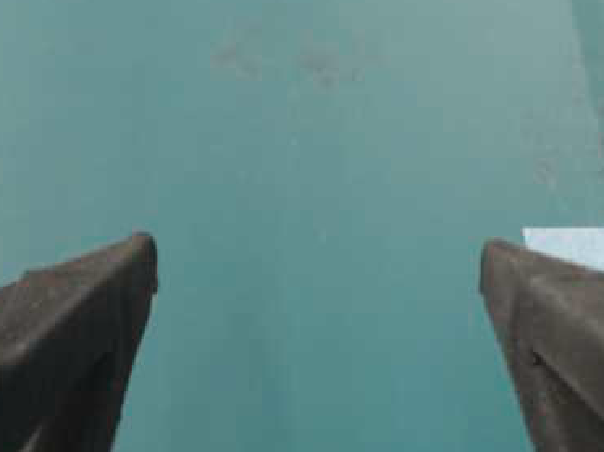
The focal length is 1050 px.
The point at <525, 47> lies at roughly 37.1cm from the camera.
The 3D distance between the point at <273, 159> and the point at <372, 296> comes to 5.8cm.
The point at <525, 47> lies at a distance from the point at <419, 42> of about 3.8cm.
